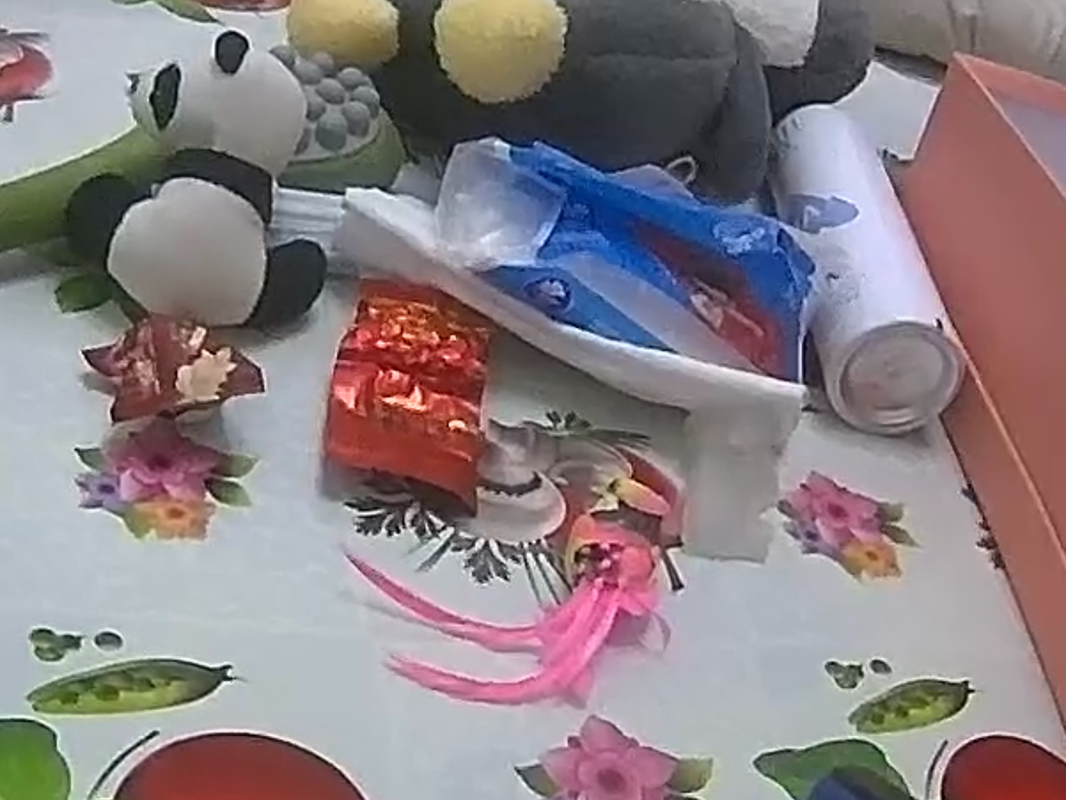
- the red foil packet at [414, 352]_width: 55mm
